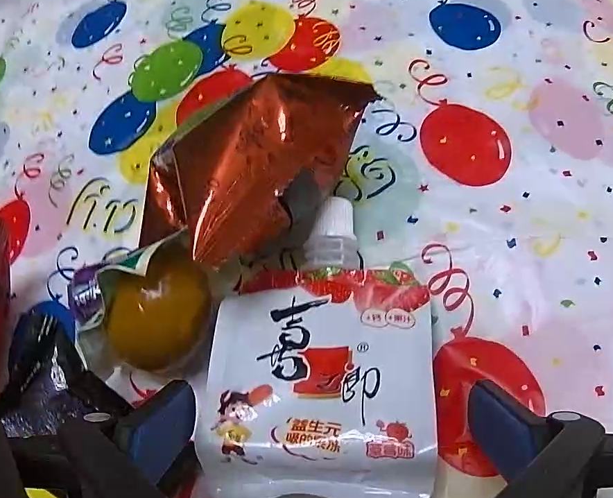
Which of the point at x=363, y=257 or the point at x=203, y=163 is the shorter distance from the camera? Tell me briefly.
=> The nearer one is the point at x=203, y=163.
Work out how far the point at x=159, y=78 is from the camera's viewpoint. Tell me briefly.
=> It's roughly 27 cm from the lens.
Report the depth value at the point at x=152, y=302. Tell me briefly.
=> Somewhere near 16 cm.
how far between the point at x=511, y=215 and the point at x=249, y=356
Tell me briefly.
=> Approximately 11 cm.
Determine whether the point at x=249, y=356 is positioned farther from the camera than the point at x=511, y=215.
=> No
